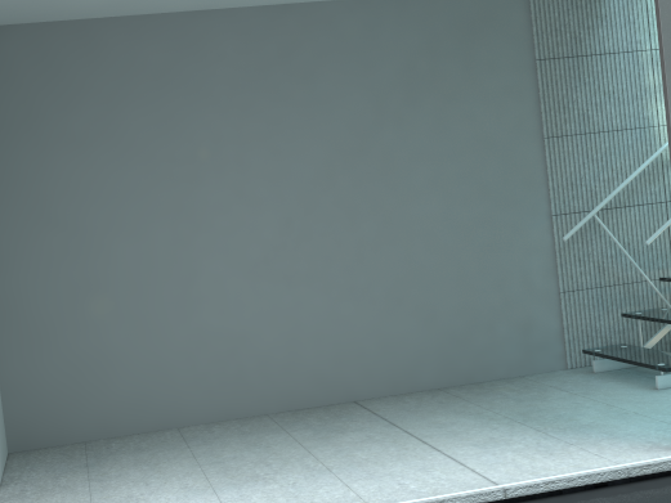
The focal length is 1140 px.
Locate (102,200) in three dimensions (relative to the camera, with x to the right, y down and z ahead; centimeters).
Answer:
(-111, -25, 543)

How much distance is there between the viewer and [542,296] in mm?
5958

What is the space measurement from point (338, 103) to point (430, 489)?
240 cm

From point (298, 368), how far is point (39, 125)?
172 cm

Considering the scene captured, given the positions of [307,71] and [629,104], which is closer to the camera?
[307,71]

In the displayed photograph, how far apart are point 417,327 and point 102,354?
62.2 inches

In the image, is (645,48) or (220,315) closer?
(220,315)

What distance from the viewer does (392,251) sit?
5.77 meters

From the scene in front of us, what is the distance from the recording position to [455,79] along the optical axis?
5.83m

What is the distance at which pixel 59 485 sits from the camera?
4.54m

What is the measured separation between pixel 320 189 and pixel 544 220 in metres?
1.20

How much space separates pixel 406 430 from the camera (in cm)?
489

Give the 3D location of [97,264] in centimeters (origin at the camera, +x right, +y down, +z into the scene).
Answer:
(-114, 6, 542)

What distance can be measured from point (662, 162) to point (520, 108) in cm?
84

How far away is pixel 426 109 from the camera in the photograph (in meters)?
5.80

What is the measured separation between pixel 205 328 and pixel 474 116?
5.72 ft

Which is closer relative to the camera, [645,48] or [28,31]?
[28,31]

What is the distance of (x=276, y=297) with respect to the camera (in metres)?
5.63

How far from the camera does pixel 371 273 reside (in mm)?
5742

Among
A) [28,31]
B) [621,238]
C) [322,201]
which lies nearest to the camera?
[28,31]

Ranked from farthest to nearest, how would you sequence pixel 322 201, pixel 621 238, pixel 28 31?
pixel 621 238
pixel 322 201
pixel 28 31

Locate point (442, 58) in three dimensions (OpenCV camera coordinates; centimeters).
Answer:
(54, -98, 581)

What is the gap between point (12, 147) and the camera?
210 inches
